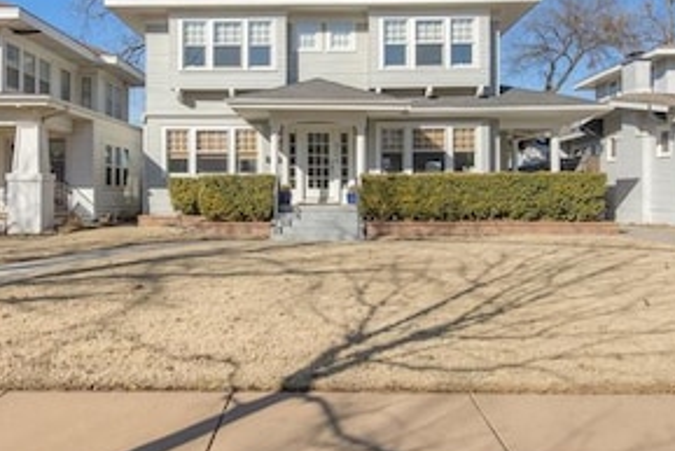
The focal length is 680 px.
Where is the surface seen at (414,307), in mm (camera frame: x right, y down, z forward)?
(855, 921, 7894)

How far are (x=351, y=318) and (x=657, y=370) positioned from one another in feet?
9.54

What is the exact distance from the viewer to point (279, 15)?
790 inches

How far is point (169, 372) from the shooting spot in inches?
213

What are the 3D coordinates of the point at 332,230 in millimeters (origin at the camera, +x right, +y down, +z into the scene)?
(-170, 87, 16980)

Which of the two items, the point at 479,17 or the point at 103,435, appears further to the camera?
the point at 479,17

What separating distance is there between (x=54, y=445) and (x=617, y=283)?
7694 mm

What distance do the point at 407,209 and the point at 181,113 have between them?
762 cm

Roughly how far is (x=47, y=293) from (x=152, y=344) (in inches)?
107

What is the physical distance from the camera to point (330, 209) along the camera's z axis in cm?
1799

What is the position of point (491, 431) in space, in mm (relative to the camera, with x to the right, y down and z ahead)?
(951, 1282, 4394)

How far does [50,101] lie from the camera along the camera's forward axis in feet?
57.6

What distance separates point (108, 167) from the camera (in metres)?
23.1

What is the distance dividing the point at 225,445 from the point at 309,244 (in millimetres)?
10359

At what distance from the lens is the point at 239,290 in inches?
338

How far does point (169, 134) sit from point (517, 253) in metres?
11.9

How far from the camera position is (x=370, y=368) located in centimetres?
564

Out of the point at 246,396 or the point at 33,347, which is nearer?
the point at 246,396

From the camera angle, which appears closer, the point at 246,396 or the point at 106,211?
the point at 246,396

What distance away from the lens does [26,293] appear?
8122 millimetres

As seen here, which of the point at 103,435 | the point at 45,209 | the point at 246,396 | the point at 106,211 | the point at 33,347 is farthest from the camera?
the point at 106,211

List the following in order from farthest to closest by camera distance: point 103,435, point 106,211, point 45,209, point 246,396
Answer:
1. point 106,211
2. point 45,209
3. point 246,396
4. point 103,435

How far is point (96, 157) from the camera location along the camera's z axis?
2170 cm
